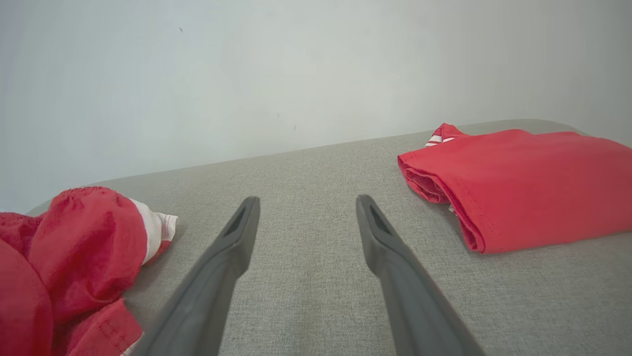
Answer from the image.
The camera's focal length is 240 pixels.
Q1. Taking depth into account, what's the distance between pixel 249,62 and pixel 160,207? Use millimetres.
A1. A string stretched from pixel 249,62 to pixel 160,207 would measure 363 mm.

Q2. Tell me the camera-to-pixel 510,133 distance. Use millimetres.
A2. In this image, the depth of pixel 510,133 is roughly 274 mm.

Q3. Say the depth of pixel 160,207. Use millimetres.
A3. The z-distance from the camera to pixel 160,207 is 329 mm.

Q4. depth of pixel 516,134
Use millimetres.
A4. Along the camera's viewing axis, pixel 516,134 is 270 mm out.

